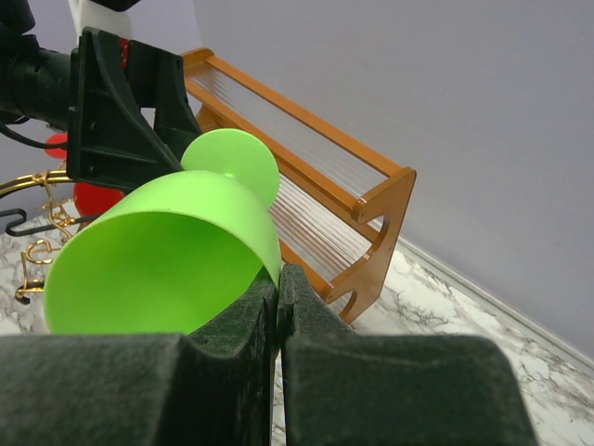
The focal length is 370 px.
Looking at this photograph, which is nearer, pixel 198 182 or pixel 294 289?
pixel 294 289

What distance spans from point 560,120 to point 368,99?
0.30 m

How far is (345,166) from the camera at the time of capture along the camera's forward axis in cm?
47.9

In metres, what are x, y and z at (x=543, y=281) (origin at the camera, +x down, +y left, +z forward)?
(0.093, -0.403, 0.596)

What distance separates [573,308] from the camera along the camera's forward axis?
0.58 metres

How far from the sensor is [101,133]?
0.25 m

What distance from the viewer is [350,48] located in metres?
0.63

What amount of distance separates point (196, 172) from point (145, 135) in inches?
4.56

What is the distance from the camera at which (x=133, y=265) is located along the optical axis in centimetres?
16.2

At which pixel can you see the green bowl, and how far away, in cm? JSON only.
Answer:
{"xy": [158, 255], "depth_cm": 17.2}

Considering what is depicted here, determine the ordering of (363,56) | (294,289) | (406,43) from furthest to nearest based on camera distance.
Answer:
(363,56), (406,43), (294,289)

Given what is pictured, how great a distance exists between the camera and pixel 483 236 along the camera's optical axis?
63.7cm

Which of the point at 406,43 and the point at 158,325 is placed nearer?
the point at 158,325

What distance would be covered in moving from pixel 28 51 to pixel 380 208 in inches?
14.36

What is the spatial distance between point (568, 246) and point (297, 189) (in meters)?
0.53

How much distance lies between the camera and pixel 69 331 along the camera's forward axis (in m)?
0.13

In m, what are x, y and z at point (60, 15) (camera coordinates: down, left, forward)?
(-0.401, 0.457, 0.693)

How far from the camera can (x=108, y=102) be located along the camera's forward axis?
24.4 centimetres
